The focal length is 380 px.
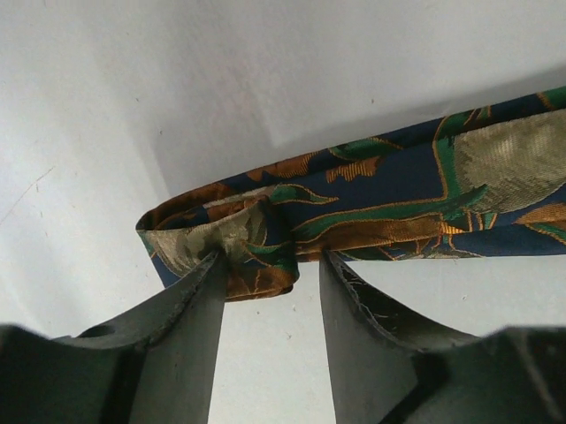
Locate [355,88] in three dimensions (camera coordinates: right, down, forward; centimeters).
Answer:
(2.5, -4.4, 13.5)

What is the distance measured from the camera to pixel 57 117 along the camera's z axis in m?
0.212

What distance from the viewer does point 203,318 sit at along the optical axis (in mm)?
94

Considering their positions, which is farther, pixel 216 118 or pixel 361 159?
pixel 216 118

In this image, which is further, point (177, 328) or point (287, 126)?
point (287, 126)

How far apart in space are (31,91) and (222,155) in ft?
0.440

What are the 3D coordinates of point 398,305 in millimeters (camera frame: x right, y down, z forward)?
(27, 22, 90)

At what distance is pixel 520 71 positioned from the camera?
0.367ft

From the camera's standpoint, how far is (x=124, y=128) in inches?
7.55

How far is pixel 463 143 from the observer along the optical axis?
0.375 ft

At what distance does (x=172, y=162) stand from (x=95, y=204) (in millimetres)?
74

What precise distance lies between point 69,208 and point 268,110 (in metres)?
0.161

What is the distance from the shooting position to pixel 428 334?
0.229ft

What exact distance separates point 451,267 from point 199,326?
0.096 metres

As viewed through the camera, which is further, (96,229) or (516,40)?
(96,229)

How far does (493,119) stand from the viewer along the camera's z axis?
4.47 inches

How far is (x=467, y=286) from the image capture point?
0.142 meters

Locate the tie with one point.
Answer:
[463,190]
